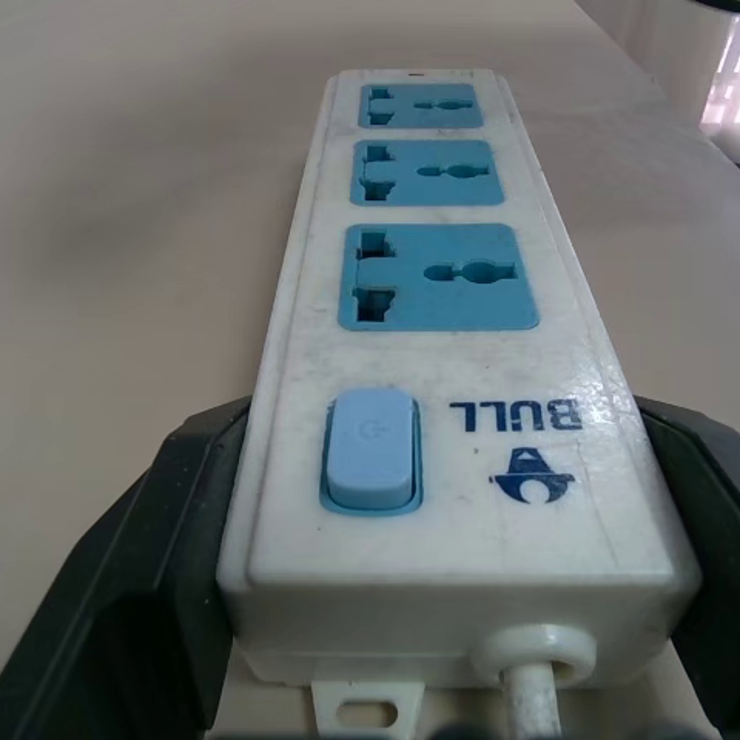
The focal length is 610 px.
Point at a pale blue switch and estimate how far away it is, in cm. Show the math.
Pixel: (372, 450)
Edges: (324, 450), (418, 450)
Size in the image = 418 - 324 = 94 px
True size ~ 1.2 cm
Depth = focal length * true size / size in the image = 610 * 1.2 / 94 = 7.8 cm
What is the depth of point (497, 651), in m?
0.07
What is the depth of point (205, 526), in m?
0.07
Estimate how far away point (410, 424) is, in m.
0.08
